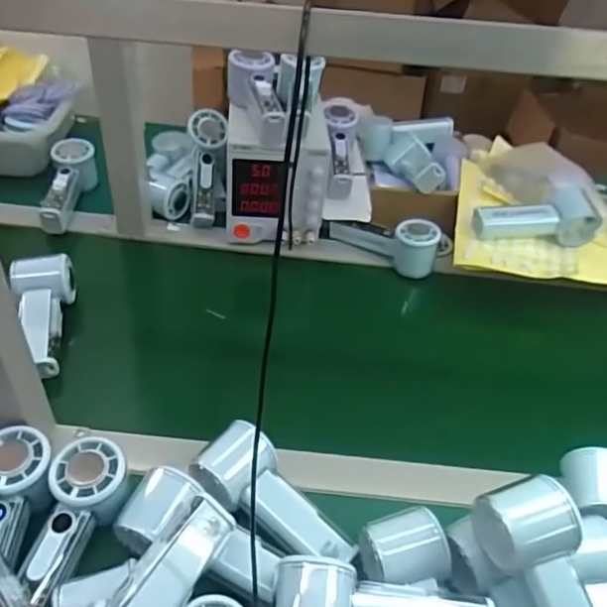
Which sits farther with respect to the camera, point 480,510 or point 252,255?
point 252,255

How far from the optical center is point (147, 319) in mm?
937

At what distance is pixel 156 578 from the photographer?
1.235ft

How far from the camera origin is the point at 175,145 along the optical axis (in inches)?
34.65

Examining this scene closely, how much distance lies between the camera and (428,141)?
0.926 metres

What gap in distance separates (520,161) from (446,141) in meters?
0.120

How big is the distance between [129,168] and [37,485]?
40.0 centimetres

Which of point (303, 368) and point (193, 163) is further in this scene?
point (303, 368)

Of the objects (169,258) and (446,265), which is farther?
(169,258)

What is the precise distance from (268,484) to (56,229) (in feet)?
1.581

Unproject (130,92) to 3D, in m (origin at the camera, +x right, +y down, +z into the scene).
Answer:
(-0.199, -0.242, 0.653)

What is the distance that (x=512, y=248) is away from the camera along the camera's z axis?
0.731 meters

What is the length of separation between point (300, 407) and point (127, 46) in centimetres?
58.8

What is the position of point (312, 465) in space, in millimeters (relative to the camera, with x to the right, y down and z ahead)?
(8, 144, 506)

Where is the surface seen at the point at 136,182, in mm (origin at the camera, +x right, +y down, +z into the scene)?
(-212, -153, 722)

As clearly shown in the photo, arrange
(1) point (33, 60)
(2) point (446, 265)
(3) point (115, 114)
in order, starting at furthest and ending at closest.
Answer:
(1) point (33, 60)
(2) point (446, 265)
(3) point (115, 114)

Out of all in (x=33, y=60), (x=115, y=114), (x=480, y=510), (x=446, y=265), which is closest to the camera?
(x=480, y=510)

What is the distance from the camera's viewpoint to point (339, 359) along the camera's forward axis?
0.910 meters

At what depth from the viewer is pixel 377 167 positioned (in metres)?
0.891

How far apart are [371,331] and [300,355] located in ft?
0.403

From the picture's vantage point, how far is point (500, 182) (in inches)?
34.73

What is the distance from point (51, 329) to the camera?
60.7 centimetres

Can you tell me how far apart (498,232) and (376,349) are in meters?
0.274
